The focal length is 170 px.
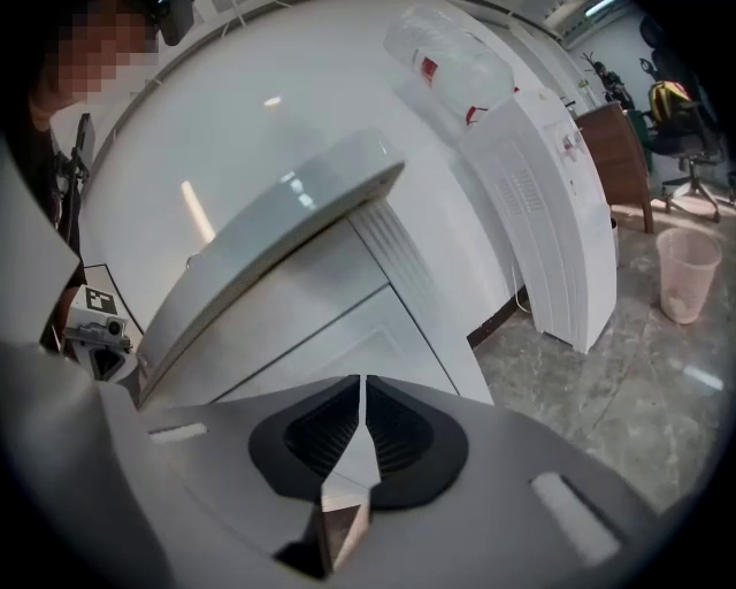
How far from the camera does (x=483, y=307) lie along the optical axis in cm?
74.5

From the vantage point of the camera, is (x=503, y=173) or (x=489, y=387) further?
(x=489, y=387)

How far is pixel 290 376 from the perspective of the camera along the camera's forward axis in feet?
0.674

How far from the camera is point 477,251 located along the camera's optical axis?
69.2cm

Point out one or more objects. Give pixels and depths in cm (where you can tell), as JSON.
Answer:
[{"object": "tall white appliance", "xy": [553, 194]}, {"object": "white vanity cabinet", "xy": [322, 303], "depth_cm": 19.5}, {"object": "pink bin", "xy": [688, 273]}]

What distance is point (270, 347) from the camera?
197 mm

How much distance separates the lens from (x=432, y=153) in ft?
1.975

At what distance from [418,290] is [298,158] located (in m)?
0.710

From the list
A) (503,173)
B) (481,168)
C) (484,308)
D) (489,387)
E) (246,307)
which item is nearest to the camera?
(246,307)

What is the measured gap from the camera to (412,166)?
1.989 feet

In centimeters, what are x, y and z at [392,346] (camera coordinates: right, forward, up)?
(3.8, 21.5, -7.1)

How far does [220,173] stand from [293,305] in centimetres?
82.9

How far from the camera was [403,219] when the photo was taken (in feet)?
2.105

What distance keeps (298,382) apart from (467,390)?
0.270 metres

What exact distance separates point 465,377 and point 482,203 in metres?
0.783

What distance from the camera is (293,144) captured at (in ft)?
1.806

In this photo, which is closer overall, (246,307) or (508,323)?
(246,307)

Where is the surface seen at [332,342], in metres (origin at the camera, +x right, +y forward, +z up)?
(-0.036, 0.204, -0.062)
